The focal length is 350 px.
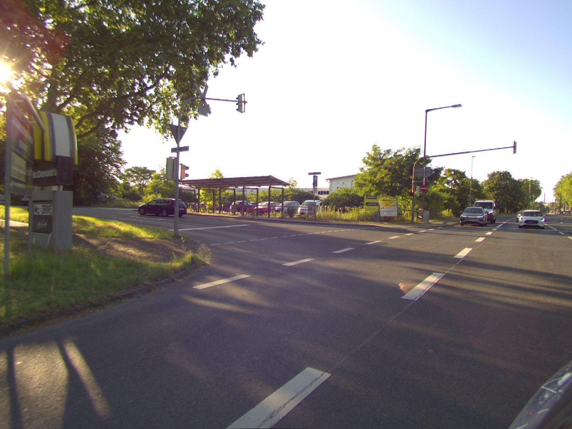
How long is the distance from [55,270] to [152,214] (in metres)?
24.3

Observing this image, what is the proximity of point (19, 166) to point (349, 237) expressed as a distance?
1258cm

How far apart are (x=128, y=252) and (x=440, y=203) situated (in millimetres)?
42227

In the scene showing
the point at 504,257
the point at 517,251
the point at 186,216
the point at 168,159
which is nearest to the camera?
the point at 504,257

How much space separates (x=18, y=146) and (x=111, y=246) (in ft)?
15.5

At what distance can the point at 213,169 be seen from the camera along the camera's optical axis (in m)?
40.6

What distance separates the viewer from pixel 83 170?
50.7 metres

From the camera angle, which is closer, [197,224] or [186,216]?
[197,224]

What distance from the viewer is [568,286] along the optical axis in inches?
278

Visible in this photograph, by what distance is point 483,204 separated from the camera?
39.0 metres

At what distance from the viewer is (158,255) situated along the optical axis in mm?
9268

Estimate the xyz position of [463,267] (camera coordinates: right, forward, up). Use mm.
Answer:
(4286, 8849, -1237)

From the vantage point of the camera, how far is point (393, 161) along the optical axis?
112 ft

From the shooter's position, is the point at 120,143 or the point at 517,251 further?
the point at 120,143

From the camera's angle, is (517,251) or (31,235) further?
(517,251)

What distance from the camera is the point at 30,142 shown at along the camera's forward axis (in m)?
7.65

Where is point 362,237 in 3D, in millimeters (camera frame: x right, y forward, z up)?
(3377, 16017, -986)

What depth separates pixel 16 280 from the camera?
5.45 meters

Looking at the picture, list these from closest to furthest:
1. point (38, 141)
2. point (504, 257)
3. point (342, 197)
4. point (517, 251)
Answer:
point (38, 141)
point (504, 257)
point (517, 251)
point (342, 197)

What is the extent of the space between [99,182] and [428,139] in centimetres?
4245

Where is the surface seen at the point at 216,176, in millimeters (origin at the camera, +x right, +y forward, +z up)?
(-8091, 40615, 4209)

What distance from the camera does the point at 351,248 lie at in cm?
1239

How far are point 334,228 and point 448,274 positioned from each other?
42.0 ft
